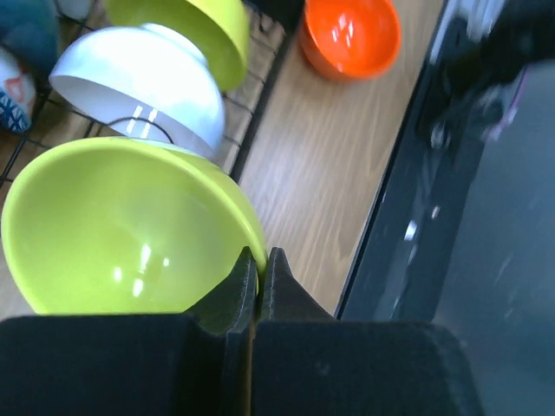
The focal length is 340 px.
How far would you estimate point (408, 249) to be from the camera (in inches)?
16.30

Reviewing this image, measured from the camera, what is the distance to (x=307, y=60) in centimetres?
38.2

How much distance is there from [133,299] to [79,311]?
2.5 centimetres

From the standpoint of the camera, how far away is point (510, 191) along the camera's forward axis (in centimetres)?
48.5

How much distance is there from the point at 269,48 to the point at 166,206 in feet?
0.882

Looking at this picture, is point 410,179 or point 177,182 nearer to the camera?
point 177,182

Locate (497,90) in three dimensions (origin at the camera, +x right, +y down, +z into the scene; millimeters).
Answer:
(255, -142, 393)

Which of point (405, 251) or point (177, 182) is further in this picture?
point (405, 251)

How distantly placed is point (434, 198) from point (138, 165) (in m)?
0.386

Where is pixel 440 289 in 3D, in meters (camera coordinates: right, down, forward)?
(0.204, 0.098, 0.426)

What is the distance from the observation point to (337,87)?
0.395 m

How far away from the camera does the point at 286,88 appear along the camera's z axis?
0.370 metres

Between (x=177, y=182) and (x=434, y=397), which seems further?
(x=177, y=182)

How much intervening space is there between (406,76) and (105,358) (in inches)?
18.85

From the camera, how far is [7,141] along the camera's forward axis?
272 millimetres

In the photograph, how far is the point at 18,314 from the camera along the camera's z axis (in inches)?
10.96

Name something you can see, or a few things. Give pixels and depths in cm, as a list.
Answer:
- lime bowl [130,225]: 16.7 cm

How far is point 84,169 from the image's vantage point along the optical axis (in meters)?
0.136
